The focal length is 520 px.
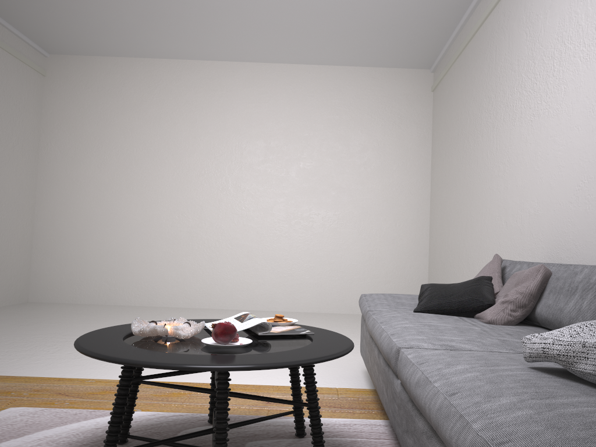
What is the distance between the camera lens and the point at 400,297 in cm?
322

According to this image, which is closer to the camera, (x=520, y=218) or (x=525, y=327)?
(x=525, y=327)

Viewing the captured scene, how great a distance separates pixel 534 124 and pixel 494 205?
35.3 inches

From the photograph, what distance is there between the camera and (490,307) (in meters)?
2.48

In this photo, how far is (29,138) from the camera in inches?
253

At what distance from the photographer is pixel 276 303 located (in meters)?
6.57

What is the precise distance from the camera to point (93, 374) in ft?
9.92

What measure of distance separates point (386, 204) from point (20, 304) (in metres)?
4.69

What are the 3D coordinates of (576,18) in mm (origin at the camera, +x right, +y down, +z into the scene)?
(1496, -1191, 2992)

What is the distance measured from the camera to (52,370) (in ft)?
10.1

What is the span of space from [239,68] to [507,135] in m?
3.93

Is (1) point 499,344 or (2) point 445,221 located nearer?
(1) point 499,344

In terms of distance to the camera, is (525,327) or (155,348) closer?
(155,348)

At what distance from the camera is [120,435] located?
1.91m

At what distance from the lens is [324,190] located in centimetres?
666

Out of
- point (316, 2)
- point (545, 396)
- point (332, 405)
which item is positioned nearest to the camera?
point (545, 396)

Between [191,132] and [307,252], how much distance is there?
85.3 inches

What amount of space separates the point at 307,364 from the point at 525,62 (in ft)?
10.3

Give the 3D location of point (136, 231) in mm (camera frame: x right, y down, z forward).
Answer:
(-2334, 93, 6607)

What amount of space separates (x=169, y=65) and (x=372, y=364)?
5452 millimetres

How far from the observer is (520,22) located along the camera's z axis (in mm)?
3851

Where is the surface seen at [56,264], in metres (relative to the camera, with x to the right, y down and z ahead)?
(-3.34, 0.52, 6.58)

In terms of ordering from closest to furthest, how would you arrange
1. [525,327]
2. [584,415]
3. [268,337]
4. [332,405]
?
[584,415]
[268,337]
[525,327]
[332,405]
